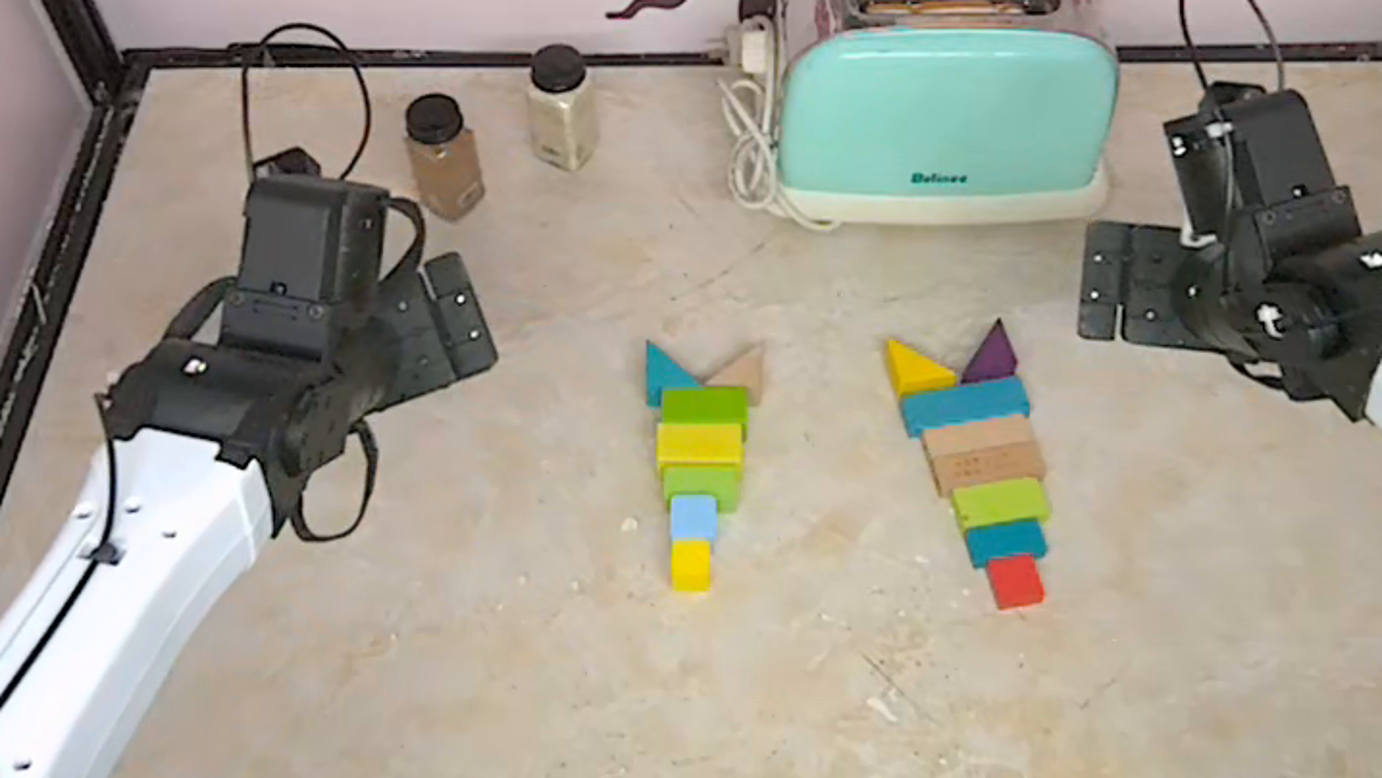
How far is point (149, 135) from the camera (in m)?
1.204
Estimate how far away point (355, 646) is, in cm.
90.5
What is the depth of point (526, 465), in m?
0.992
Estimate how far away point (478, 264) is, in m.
1.120
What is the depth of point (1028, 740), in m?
0.866
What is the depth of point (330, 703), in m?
0.884
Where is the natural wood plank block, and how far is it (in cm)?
(957, 459), 97.5 cm
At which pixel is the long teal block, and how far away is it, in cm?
(1007, 399), 101.6 cm
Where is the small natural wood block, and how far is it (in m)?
(745, 370), 1.020 m
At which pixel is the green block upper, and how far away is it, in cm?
(684, 409), 101.7 cm
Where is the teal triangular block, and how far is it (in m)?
(661, 370), 1.018 m
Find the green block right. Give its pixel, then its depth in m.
(974, 501), 0.960 m
